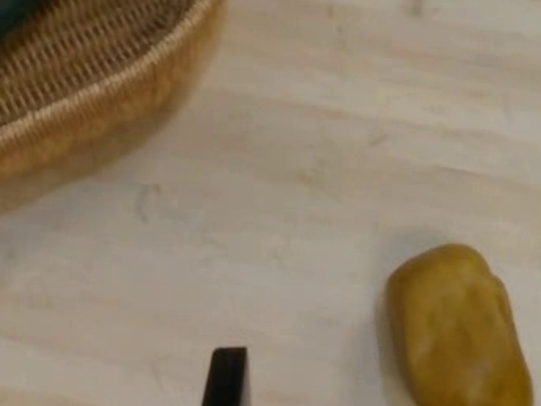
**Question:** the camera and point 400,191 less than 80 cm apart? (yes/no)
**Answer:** yes

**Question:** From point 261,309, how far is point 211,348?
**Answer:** around 3.3 cm

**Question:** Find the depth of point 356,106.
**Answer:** around 53.9 cm

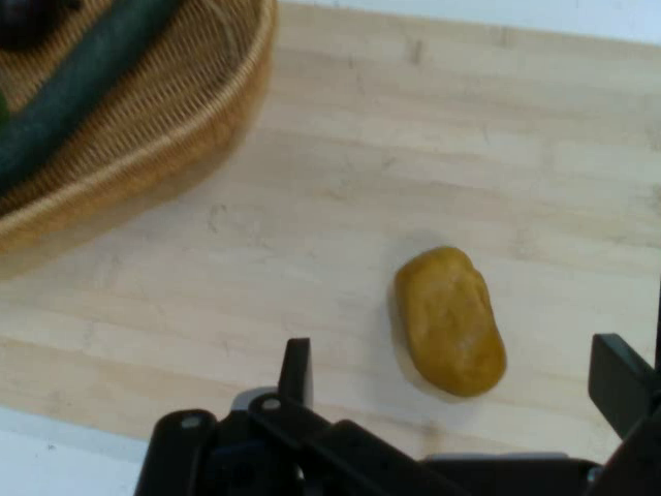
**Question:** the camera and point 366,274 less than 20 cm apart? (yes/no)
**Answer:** no

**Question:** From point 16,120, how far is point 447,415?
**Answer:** around 34.0 cm

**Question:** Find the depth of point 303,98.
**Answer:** around 48.8 cm

